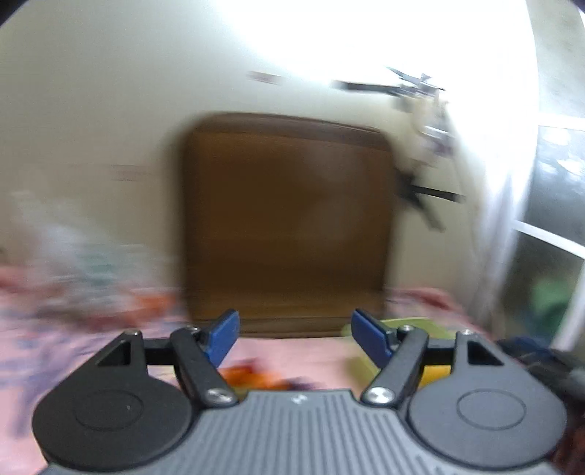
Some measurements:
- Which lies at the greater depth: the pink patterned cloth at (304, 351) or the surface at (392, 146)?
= surface at (392, 146)
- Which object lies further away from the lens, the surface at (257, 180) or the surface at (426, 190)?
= surface at (426, 190)
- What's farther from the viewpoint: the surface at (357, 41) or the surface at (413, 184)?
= surface at (413, 184)
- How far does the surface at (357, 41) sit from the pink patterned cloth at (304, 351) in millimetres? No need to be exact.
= 534
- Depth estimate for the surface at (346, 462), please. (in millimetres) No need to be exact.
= 39
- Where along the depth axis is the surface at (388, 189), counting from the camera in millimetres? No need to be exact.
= 466
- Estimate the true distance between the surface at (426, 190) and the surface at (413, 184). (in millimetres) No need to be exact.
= 41
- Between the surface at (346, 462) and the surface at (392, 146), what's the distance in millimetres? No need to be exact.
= 495
